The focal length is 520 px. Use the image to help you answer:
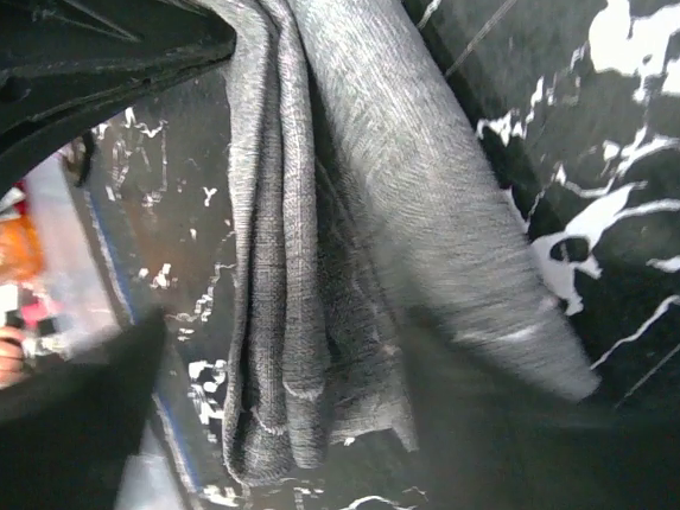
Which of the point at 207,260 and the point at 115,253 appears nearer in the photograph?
the point at 207,260

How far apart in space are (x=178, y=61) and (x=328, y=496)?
7.60 inches

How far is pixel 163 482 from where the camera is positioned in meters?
0.46

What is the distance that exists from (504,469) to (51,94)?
0.15m

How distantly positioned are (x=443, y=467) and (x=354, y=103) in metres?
0.10

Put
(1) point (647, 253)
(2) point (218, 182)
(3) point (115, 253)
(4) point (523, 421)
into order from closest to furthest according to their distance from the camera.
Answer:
1. (4) point (523, 421)
2. (1) point (647, 253)
3. (2) point (218, 182)
4. (3) point (115, 253)

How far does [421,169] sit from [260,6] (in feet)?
0.25

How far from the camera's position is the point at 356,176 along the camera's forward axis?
0.14 metres

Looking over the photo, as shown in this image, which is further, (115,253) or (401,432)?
(115,253)

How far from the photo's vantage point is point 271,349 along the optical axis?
149 mm

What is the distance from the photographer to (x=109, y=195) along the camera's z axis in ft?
1.27

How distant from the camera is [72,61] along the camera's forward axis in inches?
5.91

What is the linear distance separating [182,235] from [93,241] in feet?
0.70

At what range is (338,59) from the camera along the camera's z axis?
138mm

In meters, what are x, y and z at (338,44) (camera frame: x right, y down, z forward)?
(-0.001, -0.056, 0.137)

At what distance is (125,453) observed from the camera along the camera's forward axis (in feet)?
0.42

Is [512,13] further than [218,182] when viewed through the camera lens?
No

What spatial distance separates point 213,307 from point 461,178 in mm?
196

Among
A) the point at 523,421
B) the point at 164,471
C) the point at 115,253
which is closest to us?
the point at 523,421

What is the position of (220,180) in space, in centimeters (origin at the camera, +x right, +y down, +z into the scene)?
(-5.8, -3.5, 24.3)

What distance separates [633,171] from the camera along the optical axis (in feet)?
0.35

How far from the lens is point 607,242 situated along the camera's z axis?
0.12 meters

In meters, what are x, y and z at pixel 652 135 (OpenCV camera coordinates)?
(0.061, -0.023, 0.104)
